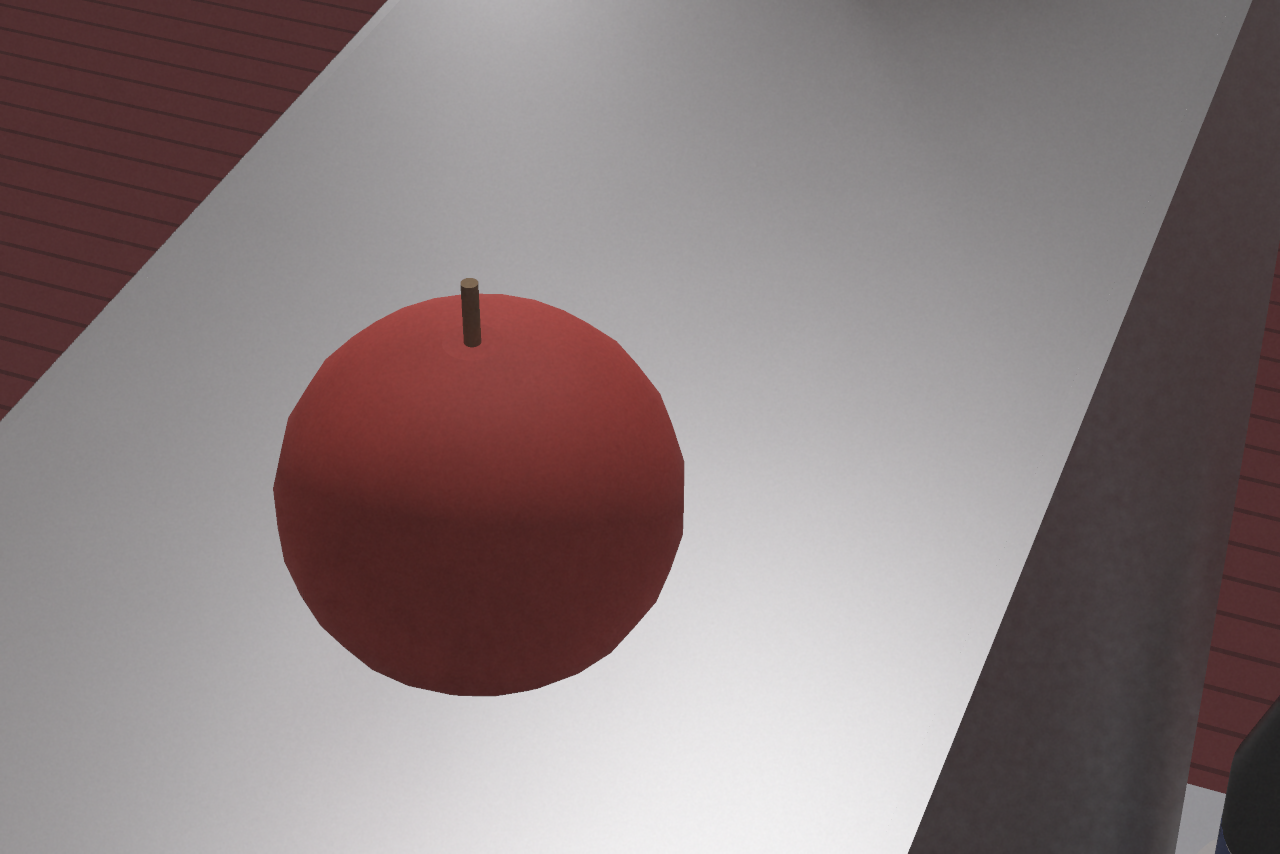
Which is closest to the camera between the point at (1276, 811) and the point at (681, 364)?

The point at (681, 364)

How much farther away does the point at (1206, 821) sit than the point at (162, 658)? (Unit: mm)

602 mm

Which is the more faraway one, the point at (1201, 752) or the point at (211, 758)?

The point at (1201, 752)

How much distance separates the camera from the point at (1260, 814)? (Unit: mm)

819 mm

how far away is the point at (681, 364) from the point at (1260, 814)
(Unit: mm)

419 mm

